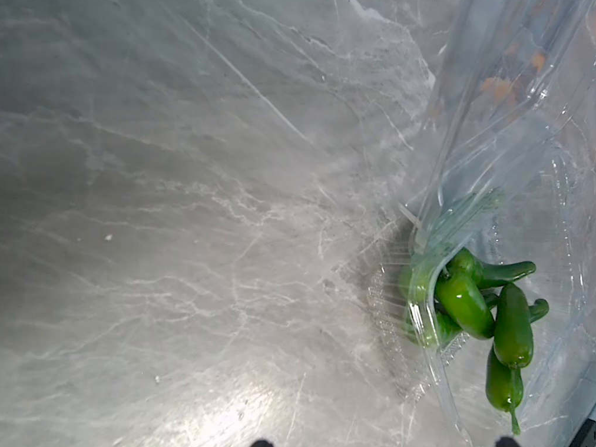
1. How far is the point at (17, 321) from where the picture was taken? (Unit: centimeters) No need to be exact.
Around 14 cm.
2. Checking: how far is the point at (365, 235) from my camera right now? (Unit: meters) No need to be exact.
Around 0.22 m.
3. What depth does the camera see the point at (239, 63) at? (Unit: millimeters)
Around 178 mm.
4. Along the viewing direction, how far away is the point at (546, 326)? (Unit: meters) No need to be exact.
Around 0.35 m.
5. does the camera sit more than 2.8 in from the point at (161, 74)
Yes.
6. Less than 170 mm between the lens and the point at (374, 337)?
No.
